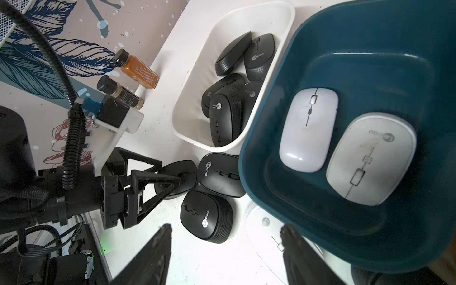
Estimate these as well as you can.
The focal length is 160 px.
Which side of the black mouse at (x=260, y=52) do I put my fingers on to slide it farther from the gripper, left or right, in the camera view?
left

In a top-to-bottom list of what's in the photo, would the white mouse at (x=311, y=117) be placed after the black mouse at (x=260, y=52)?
yes

